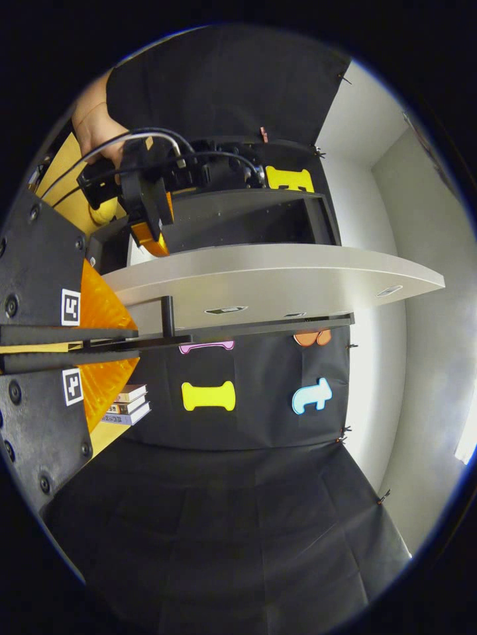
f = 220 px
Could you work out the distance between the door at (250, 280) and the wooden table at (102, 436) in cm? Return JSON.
{"estimate_cm": 80.4}
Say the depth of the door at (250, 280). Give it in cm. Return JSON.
{"estimate_cm": 13.1}
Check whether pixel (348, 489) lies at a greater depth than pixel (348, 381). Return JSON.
{"estimate": false}
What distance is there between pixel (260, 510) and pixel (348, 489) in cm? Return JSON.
{"estimate_cm": 46.5}
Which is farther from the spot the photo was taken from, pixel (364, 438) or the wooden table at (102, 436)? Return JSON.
{"estimate": "pixel (364, 438)"}
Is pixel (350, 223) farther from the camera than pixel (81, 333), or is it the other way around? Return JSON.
{"estimate": "pixel (350, 223)"}
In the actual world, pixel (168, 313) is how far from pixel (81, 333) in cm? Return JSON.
{"estimate_cm": 7.1}
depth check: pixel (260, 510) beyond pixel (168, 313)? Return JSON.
{"estimate": true}
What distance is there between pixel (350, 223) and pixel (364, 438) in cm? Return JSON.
{"estimate_cm": 140.4}
